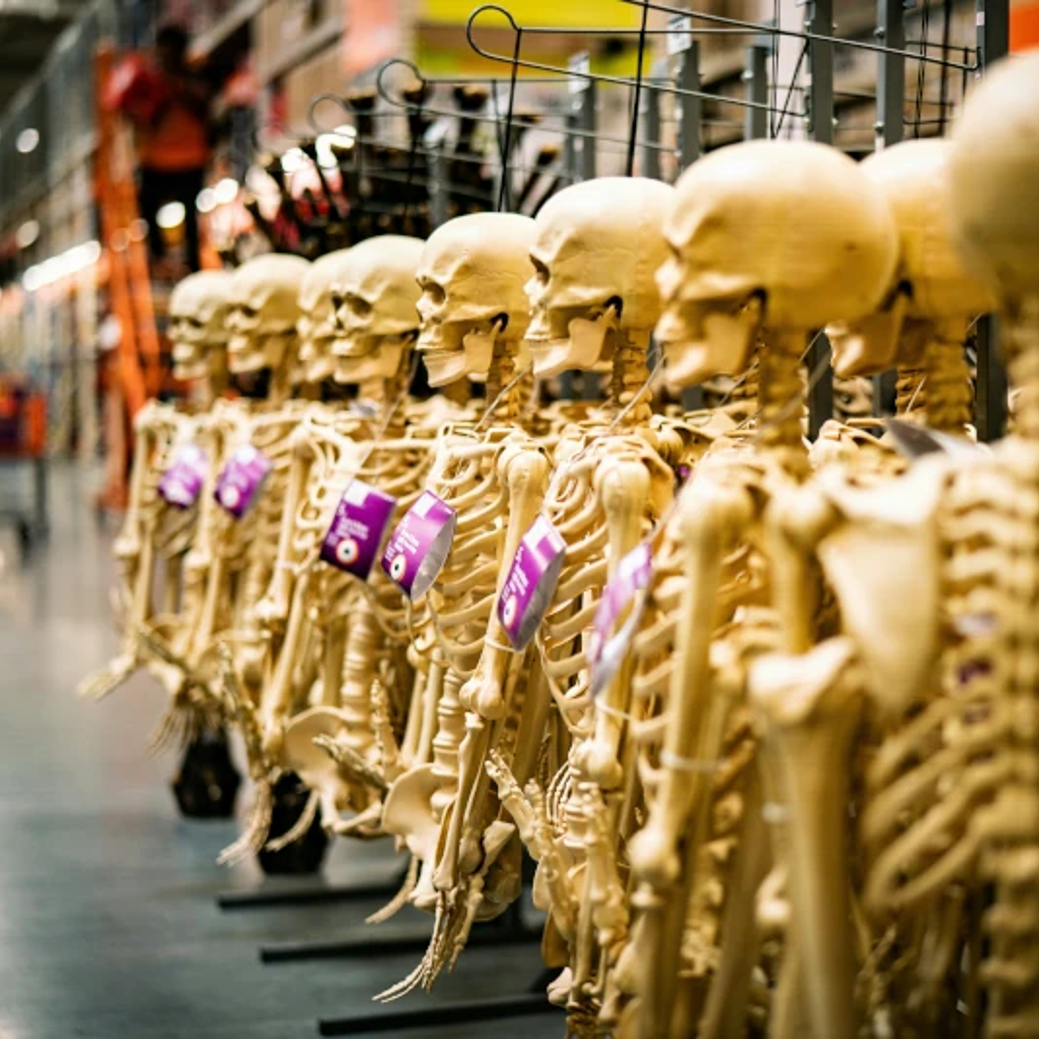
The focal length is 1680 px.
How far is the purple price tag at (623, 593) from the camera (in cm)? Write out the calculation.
Opposite edges: (651, 545), (589, 652)
Actual span: about 16.1 cm
Apparent span = sqrt((651 - 589)^2 + (652 - 545)^2) = 124 px
Distance = focal length * actual span / apparent span = 1680 * 16.1 / 124 = 218.1 cm
